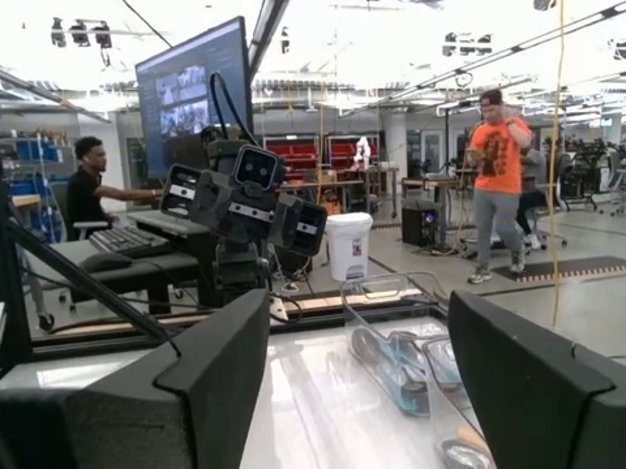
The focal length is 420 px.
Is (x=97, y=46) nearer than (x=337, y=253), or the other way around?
(x=337, y=253)

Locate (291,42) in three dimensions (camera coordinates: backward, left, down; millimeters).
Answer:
(-5214, 265, -2394)

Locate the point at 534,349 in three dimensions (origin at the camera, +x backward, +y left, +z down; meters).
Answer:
(-0.071, -0.038, 0.020)

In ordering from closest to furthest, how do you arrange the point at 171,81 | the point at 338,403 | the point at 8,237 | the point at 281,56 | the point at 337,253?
the point at 338,403
the point at 8,237
the point at 171,81
the point at 337,253
the point at 281,56

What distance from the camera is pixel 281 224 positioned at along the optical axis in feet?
1.555

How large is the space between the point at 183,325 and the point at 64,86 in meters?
5.264

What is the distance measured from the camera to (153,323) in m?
0.730

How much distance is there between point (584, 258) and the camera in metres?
4.329

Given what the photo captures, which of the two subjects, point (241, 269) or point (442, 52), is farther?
point (442, 52)

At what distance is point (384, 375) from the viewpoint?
22.82 inches

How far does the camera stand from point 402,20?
210.21 inches

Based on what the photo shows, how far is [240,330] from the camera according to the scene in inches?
3.14

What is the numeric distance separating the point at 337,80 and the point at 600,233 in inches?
153.80

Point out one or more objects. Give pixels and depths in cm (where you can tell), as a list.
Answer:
- big monitor [192,90]: 126.1 cm
- orange shirt [498,170]
- seated person [94,183]
- glossy table [304,390]: 57.0 cm

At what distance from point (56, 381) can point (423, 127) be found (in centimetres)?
586.6

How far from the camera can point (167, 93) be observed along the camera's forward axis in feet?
4.484

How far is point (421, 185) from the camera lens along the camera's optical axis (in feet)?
17.716

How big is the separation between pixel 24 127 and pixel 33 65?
2.411 ft
